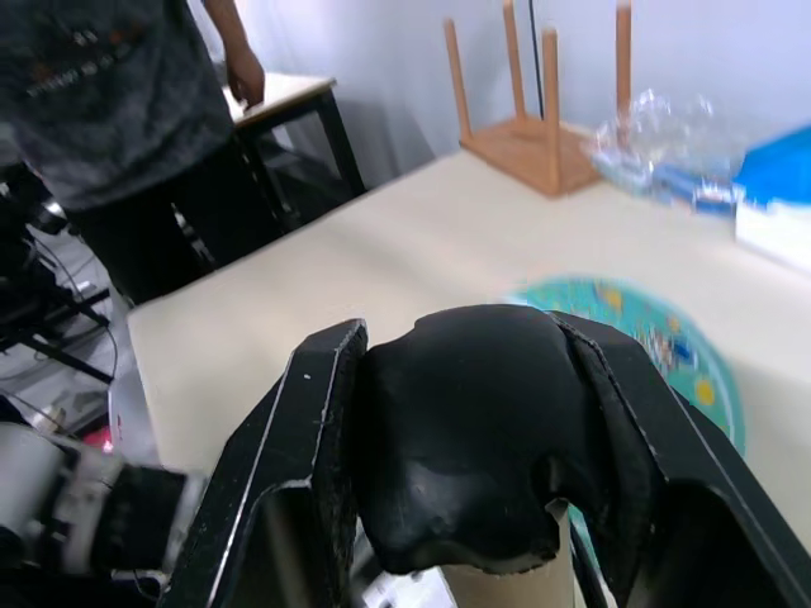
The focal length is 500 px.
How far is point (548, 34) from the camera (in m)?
0.591
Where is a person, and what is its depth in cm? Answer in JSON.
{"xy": [113, 113], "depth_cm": 81.3}
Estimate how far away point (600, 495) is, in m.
0.065
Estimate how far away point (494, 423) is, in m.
0.068
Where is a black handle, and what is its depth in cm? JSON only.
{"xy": [463, 430], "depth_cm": 6.8}
